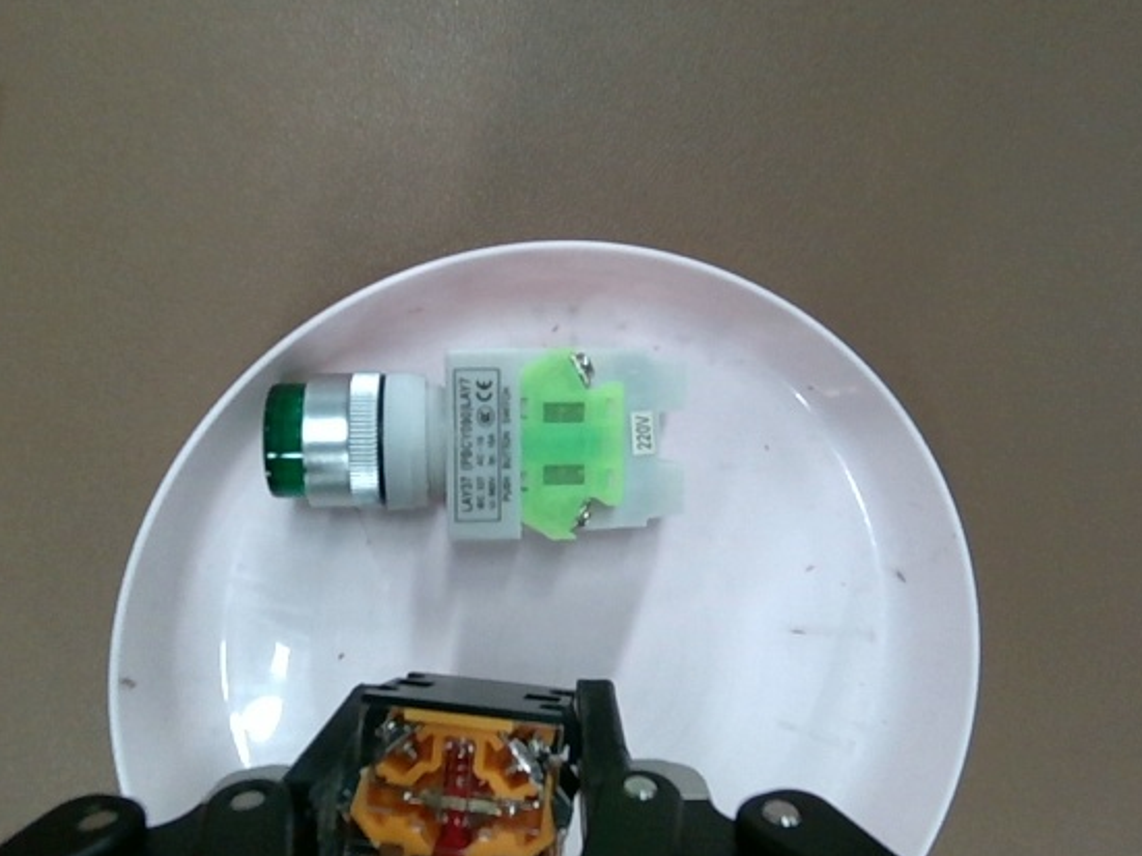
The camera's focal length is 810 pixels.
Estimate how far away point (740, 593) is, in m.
0.189
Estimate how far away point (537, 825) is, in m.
0.127
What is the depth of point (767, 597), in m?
0.190
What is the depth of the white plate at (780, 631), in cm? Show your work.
Physical size: about 17.7 cm
Edges: (146, 518), (969, 565)
Apparent size = sqrt((969 - 146)^2 + (565 - 518)^2) = 824 px
Depth = focal length * physical size / apparent size = 810 * 17.7 / 824 = 17.4 cm
